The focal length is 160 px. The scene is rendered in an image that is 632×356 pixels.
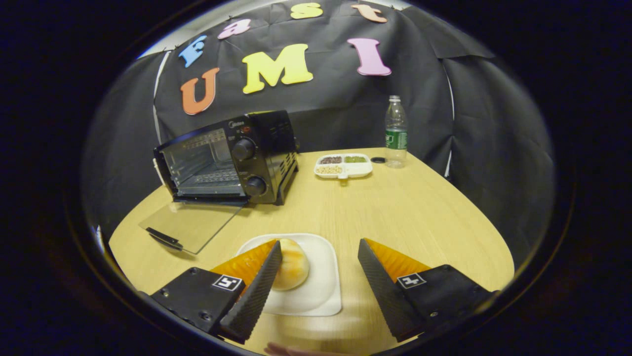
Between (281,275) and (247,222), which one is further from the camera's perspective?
(247,222)

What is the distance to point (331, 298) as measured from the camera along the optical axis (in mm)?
121

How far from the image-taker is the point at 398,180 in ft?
1.12

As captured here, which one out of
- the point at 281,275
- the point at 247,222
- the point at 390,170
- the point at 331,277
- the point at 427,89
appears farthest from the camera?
the point at 427,89

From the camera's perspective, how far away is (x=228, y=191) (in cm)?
31.4

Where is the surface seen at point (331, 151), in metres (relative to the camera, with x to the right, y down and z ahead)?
(0.053, -0.125, 0.591)

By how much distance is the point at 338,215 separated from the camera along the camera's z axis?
10.55 inches

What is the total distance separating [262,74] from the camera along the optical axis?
1.861 feet

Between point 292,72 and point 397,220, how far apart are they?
0.76m

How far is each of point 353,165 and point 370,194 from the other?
0.441 ft

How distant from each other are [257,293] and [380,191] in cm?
30.6

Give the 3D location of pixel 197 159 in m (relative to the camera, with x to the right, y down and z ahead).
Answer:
(-0.379, -0.075, 0.394)

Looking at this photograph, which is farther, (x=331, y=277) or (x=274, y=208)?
(x=274, y=208)

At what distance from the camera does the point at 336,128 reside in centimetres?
68.9

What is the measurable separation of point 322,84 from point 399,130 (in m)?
0.46

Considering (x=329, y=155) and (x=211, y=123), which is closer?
(x=329, y=155)

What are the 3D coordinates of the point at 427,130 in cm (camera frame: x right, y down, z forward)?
(55.9, -28.8, 61.4)

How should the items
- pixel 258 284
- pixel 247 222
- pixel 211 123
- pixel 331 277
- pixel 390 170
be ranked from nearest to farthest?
pixel 258 284, pixel 331 277, pixel 247 222, pixel 390 170, pixel 211 123

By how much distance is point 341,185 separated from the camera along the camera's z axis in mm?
360

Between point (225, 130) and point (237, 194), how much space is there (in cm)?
15.2

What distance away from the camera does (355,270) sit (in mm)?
161

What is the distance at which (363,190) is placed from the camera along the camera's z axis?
33.0 cm

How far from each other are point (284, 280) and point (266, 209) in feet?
0.67
